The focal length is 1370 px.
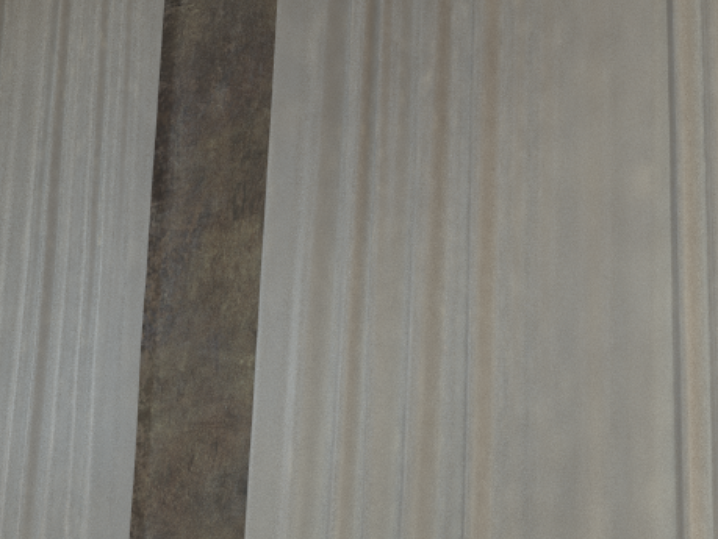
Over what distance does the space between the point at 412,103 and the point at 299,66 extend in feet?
2.92

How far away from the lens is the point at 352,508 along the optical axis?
724 cm

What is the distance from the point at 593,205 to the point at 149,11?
3.76 m

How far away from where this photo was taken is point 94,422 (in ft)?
27.9

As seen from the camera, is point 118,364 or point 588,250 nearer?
point 588,250

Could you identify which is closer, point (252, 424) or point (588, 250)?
point (588, 250)

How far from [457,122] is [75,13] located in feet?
11.2

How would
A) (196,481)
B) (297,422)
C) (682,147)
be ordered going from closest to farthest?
(682,147), (297,422), (196,481)

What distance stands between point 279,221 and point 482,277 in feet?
4.93

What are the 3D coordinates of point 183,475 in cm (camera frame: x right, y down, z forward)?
(-105, 124, 821)

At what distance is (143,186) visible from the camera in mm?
8911

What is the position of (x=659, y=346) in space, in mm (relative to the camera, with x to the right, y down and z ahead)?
(1435, 366, 6525)

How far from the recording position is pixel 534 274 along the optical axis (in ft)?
23.0

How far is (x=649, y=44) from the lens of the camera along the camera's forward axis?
703 centimetres

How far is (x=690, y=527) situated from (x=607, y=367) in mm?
929

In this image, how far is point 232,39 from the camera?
9.03 metres

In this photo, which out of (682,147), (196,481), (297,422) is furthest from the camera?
(196,481)

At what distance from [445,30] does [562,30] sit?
2.46 ft

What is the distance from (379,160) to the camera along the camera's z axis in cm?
780

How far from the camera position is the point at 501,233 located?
7248 mm

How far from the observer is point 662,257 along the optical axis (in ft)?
21.9

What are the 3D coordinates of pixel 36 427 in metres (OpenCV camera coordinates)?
(-2.06, 1.01, 8.81)
